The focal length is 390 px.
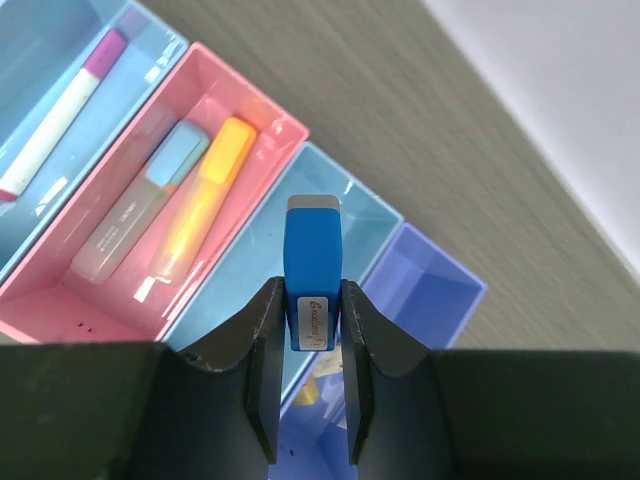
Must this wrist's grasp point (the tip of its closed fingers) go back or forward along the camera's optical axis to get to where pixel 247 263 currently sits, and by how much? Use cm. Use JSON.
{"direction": "forward", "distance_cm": 12.8}

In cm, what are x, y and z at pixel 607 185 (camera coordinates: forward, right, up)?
(33.2, 24.5, 4.6)

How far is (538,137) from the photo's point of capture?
0.339m

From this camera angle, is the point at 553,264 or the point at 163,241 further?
the point at 553,264

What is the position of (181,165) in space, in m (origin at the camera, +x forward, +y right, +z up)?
(0.247, -0.089, 0.047)

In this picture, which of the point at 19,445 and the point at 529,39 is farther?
the point at 529,39

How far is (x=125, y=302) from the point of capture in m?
0.256

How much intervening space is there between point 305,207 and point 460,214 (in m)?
0.231

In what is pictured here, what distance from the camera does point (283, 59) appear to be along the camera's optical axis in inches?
11.02

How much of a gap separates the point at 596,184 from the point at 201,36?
0.343m

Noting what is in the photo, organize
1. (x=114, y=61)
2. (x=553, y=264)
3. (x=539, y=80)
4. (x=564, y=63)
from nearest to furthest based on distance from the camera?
1. (x=114, y=61)
2. (x=564, y=63)
3. (x=539, y=80)
4. (x=553, y=264)

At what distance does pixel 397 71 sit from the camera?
30.3 centimetres

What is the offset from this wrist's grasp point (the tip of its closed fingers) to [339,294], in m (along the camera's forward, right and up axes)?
(-0.021, 0.009, 0.000)

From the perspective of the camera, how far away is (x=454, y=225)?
32.2 cm

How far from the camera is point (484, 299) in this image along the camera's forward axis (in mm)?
334

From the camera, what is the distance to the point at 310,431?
294 millimetres

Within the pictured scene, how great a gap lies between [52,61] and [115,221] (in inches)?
4.08

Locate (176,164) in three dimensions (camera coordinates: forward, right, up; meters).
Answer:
(0.246, -0.091, 0.047)

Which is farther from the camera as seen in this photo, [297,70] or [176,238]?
[297,70]

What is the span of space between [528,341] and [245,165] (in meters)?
0.288

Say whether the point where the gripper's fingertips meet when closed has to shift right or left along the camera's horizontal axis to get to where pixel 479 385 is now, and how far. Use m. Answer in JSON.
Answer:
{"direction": "right", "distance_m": 0.016}

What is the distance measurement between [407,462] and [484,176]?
312mm

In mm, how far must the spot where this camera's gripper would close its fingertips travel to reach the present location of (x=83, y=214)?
142

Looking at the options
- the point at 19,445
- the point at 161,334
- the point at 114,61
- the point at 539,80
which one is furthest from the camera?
the point at 539,80

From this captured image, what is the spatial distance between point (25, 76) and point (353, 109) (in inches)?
8.20

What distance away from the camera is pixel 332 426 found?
0.972 ft

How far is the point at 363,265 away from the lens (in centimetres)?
23.8
